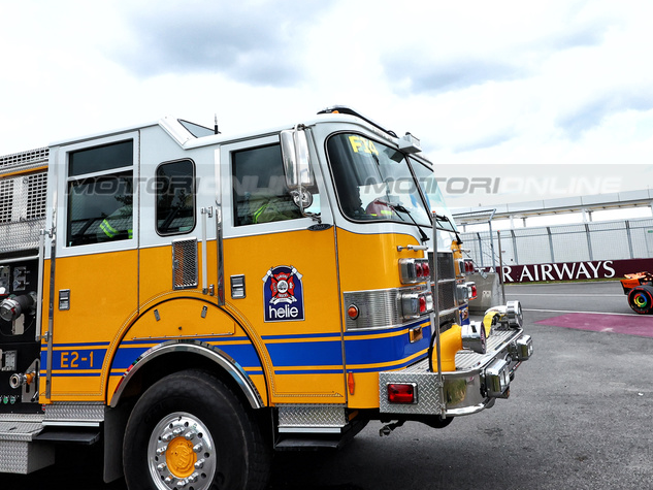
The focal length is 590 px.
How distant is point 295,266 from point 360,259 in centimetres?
47

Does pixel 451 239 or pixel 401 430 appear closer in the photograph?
pixel 451 239

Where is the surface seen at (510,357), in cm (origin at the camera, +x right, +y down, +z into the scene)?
(148, 89, 484)

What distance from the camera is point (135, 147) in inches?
185

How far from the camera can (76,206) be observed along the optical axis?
490 cm

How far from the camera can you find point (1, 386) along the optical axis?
5383 mm

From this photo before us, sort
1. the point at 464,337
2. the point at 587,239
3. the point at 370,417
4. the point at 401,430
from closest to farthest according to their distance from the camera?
the point at 370,417 < the point at 464,337 < the point at 401,430 < the point at 587,239

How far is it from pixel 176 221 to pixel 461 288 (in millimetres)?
2324

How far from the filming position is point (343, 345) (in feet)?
12.6

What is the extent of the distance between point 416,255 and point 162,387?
6.58ft

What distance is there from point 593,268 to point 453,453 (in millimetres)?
23358

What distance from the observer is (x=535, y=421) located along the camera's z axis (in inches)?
262

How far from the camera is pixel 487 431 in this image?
6.43 metres

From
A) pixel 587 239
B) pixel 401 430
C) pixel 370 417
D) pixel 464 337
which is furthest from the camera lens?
pixel 587 239

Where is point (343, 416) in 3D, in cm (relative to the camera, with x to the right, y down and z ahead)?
(11, 106, 386)

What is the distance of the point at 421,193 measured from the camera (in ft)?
16.1

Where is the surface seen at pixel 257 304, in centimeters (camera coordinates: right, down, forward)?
(-46, 39, 412)

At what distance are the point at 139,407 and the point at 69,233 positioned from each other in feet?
5.10

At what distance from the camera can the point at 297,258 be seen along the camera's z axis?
13.1 feet

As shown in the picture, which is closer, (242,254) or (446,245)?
(242,254)

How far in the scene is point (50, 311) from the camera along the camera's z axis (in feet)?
15.8

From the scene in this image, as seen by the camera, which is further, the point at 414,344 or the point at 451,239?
the point at 451,239

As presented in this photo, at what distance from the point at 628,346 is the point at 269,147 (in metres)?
9.49
